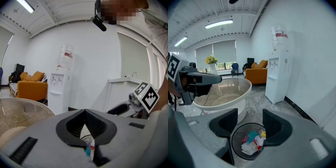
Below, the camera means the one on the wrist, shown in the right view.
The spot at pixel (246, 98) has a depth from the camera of 97 cm.
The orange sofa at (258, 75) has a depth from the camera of 127 cm.
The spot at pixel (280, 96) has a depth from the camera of 78 cm.
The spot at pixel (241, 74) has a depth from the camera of 359 cm.
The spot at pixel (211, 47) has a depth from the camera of 244 cm.
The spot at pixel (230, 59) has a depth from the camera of 319 cm.
